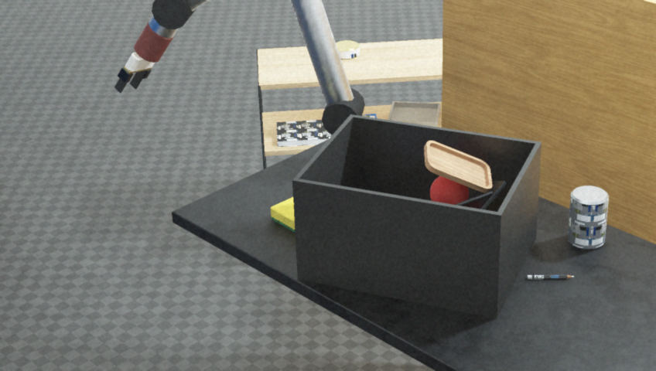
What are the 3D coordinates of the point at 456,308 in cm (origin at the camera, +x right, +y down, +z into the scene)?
(23.9, 22.9, 223.0)

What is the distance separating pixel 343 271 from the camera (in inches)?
90.23

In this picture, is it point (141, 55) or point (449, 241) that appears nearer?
point (449, 241)

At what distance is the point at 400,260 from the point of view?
2228mm

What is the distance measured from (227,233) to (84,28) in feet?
12.82

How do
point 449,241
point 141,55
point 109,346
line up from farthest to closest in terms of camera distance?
point 109,346 → point 141,55 → point 449,241

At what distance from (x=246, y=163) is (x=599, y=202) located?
2.60 metres

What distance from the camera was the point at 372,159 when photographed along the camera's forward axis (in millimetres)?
2499

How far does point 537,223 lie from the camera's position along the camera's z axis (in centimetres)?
249.7

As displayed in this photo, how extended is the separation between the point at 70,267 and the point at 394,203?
2241 mm

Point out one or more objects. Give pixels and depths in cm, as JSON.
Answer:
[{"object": "tray", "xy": [457, 166], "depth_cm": 232.7}, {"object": "can", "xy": [588, 217], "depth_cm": 236.2}]

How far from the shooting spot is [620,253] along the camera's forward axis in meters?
2.39

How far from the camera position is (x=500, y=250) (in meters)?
2.14

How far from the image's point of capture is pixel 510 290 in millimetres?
2280

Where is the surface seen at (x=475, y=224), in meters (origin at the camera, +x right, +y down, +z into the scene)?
(0.261, 0.069, 2.129)

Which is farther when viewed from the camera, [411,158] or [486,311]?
[411,158]

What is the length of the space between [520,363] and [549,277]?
0.904 ft

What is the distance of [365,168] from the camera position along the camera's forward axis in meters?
2.52
